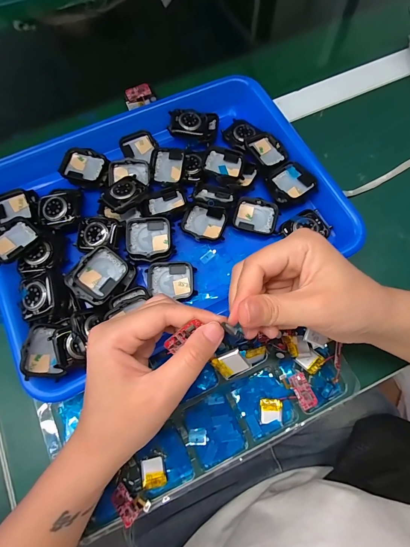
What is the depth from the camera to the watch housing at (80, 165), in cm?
31.3
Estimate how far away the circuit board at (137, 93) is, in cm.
37.3
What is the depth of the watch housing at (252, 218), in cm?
30.1
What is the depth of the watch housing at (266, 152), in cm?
32.1
